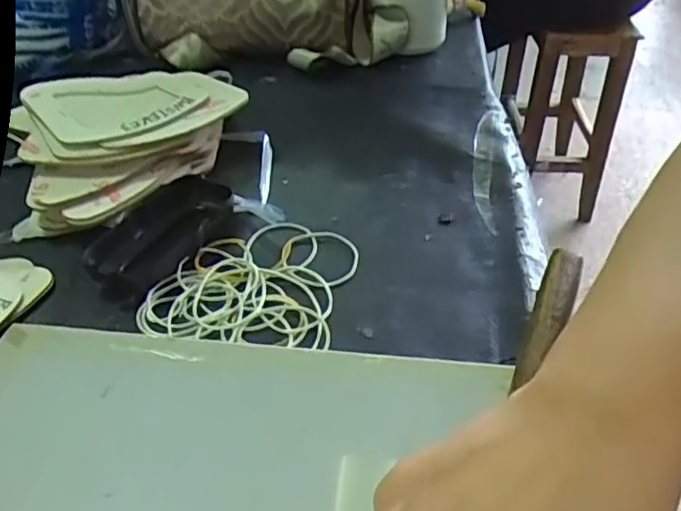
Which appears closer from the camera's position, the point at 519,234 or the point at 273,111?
the point at 519,234

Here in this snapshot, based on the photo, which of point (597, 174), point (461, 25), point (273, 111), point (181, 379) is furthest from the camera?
point (597, 174)

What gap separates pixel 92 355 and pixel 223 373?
7.9cm

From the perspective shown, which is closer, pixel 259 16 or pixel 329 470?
pixel 329 470

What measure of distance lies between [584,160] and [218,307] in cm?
142.1

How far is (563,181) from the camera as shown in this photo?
5.310ft

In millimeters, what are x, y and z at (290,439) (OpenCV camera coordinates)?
(-23, 82, 279)

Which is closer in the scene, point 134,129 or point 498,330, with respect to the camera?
point 498,330

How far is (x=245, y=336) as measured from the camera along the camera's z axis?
0.373 metres

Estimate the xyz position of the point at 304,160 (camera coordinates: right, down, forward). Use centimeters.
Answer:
(-3.0, -8.0, 52.5)

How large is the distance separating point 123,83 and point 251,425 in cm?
34.6

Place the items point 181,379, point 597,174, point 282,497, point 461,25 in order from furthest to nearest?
1. point 597,174
2. point 461,25
3. point 181,379
4. point 282,497

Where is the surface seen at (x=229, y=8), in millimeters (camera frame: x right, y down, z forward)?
(-109, -241, 611)

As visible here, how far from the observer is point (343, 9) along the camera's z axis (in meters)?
0.599

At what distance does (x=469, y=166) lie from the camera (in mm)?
505

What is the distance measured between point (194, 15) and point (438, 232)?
35.6 cm

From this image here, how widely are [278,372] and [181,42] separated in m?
0.419

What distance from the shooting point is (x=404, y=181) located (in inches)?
19.36

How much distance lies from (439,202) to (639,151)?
1699 mm

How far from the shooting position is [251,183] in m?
0.491

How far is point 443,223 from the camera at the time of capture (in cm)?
45.1

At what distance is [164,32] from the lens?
63.6 centimetres

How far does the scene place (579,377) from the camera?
19.2 centimetres
